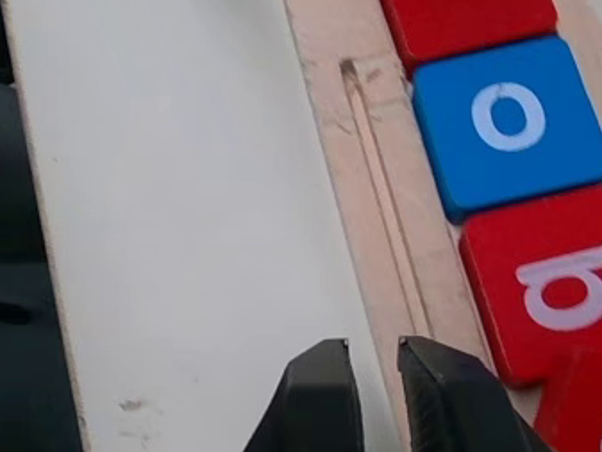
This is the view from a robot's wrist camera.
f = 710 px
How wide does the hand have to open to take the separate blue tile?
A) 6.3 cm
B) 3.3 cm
B
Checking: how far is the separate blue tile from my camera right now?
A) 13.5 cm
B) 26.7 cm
A
